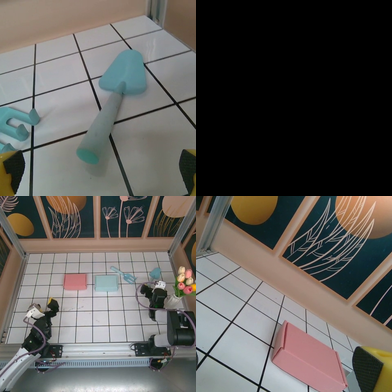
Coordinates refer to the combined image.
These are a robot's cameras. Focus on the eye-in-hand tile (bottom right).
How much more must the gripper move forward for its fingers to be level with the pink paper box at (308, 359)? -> 6.3 inches.
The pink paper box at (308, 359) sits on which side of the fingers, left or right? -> Right.
